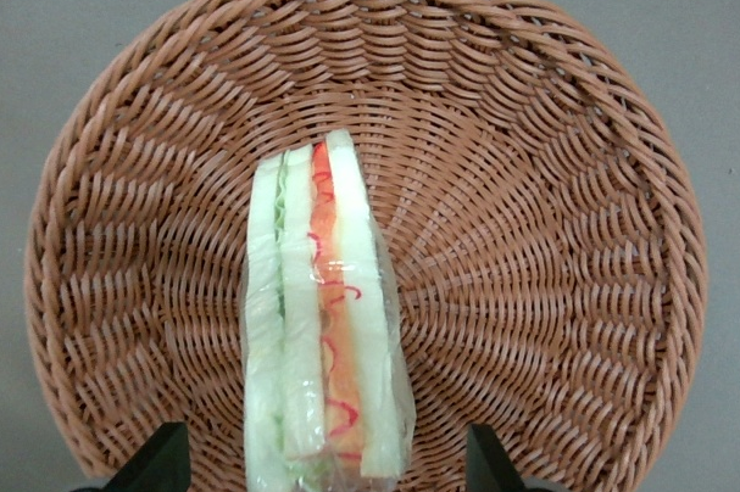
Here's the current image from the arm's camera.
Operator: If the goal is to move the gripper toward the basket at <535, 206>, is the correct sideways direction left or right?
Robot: right
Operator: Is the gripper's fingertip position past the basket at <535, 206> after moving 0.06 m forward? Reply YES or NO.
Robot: NO
